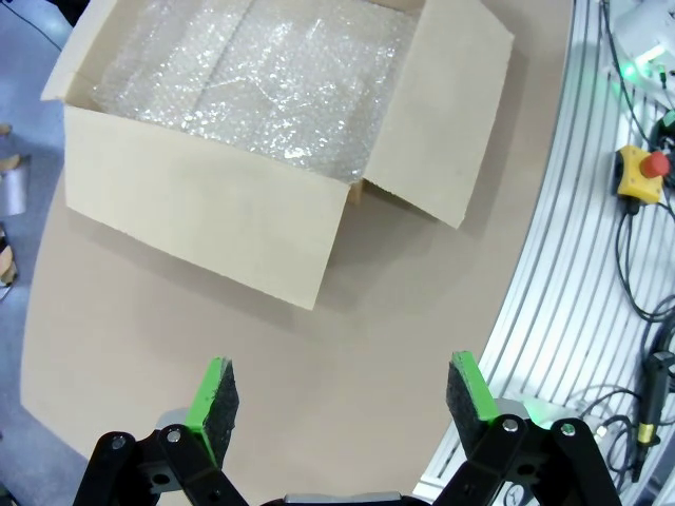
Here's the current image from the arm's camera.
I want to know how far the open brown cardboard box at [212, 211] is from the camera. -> 13.5 inches
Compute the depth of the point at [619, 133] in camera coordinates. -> 20.8 inches
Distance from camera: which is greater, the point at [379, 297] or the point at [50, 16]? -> The point at [50, 16]
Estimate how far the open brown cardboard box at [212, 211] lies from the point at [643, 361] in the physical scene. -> 28.6 inches
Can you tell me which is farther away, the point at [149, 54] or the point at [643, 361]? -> The point at [643, 361]
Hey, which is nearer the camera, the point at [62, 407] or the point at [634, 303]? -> The point at [62, 407]
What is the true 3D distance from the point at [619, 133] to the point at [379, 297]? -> 21.7 inches
